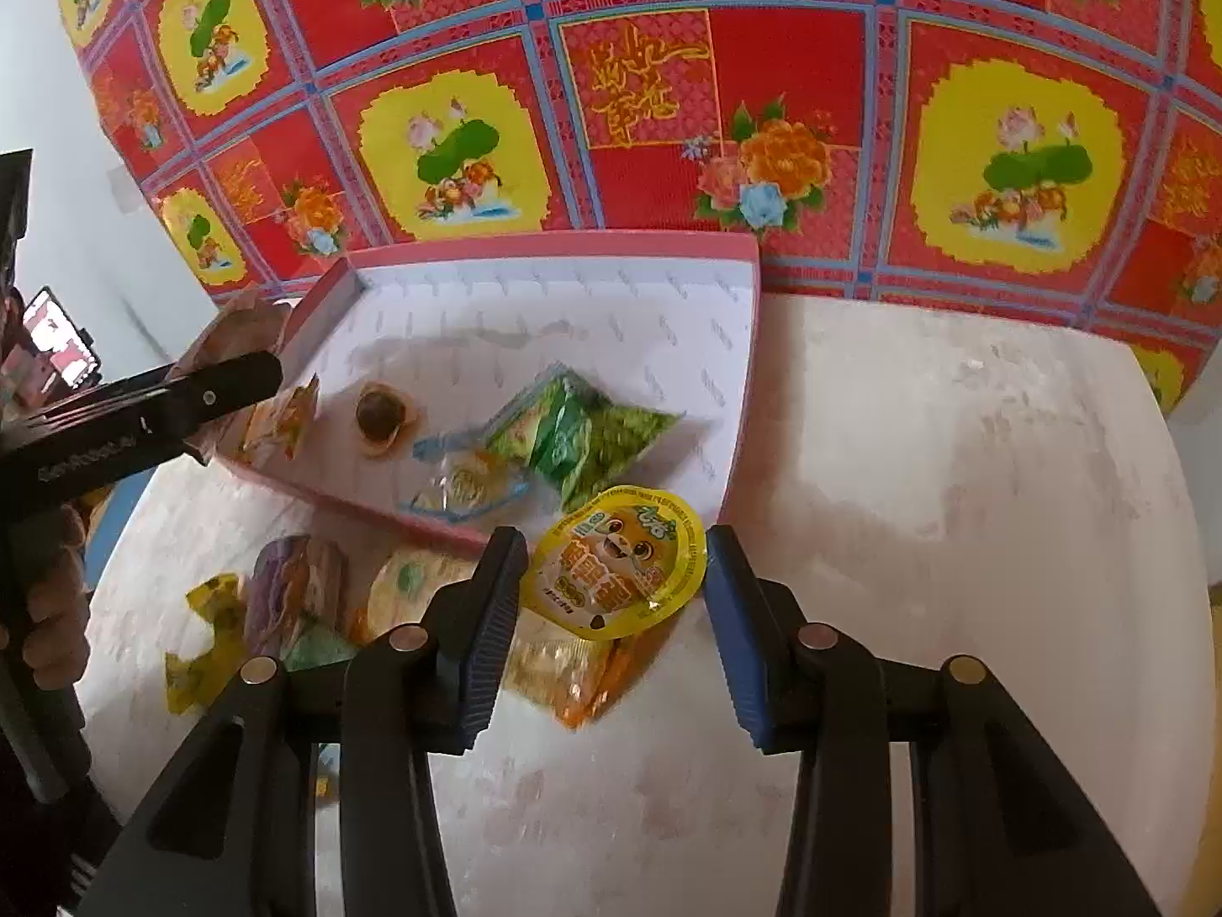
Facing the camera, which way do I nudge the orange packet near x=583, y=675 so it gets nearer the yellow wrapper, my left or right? right
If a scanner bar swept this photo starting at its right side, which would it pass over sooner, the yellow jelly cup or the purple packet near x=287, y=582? the yellow jelly cup
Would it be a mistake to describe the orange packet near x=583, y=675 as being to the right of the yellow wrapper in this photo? no
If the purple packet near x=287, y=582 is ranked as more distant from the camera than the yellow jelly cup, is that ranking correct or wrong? correct
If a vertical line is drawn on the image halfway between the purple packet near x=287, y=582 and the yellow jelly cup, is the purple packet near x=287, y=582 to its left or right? left
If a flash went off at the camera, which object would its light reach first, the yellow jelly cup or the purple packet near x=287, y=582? the yellow jelly cup
